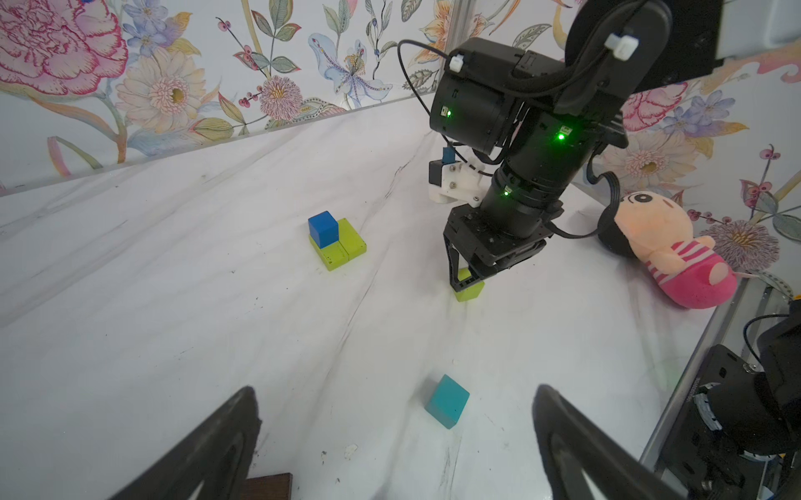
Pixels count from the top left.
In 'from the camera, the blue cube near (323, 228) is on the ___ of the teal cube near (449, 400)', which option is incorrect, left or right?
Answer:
Right
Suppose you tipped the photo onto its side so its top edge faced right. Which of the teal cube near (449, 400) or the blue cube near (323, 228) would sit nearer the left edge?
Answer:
The teal cube
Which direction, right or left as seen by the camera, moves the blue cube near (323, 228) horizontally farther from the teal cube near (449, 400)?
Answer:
Left
